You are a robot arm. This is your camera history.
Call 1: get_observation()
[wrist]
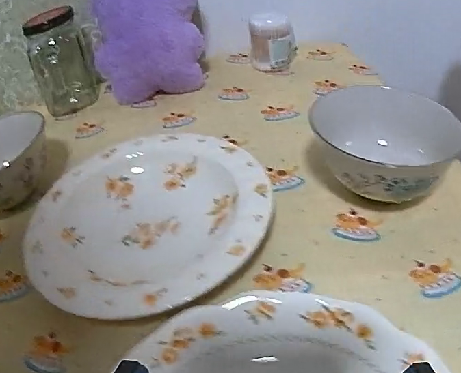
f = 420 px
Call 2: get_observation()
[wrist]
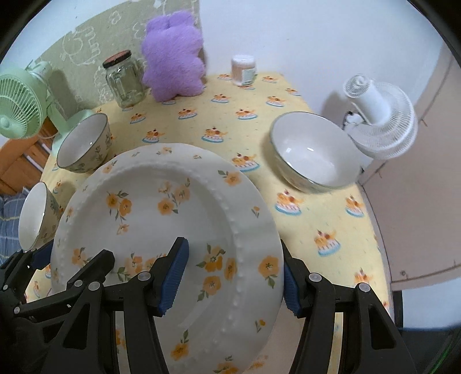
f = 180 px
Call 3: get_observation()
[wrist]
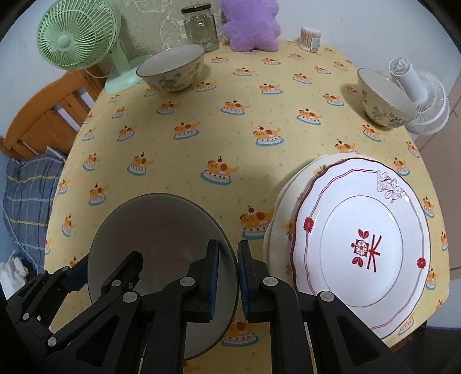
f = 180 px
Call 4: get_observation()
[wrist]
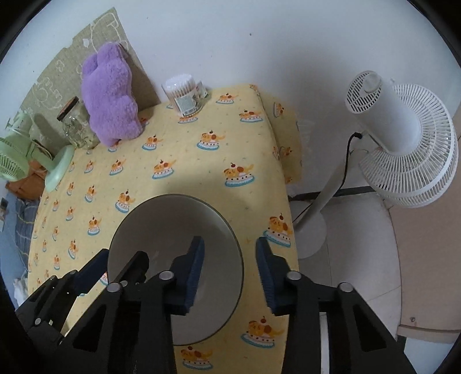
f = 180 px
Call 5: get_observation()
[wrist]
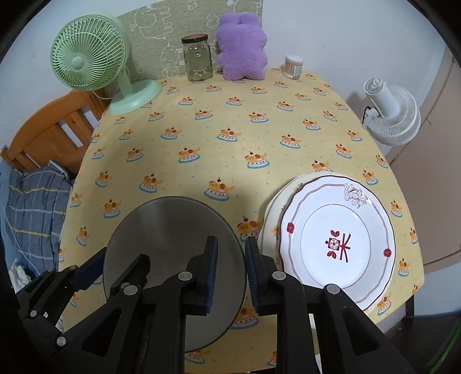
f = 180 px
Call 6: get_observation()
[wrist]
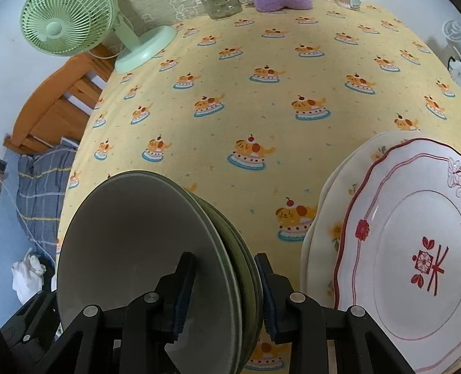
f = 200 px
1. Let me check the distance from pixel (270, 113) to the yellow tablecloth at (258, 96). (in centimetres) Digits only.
3.0
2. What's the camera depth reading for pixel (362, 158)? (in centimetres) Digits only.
11.7
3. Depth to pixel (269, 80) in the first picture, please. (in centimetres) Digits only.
54.1
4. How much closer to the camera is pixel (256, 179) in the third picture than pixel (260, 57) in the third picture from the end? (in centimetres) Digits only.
6.2
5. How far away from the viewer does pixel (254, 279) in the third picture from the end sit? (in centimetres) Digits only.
17.0
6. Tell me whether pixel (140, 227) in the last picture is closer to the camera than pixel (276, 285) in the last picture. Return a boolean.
false
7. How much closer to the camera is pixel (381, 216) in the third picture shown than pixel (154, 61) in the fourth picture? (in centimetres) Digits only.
11.2
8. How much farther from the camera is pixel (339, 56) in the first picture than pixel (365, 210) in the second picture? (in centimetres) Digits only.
36.0
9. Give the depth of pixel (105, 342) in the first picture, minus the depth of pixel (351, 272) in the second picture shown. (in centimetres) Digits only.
8.9
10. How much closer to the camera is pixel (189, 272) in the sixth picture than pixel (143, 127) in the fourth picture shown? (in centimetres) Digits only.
22.8
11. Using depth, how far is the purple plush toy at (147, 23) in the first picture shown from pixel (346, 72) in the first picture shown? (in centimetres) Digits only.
26.6
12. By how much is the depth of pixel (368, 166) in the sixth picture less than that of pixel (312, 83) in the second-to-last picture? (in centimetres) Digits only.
31.0
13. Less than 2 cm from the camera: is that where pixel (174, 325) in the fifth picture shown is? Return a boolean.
false
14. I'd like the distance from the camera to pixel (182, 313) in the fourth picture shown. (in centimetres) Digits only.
6.6
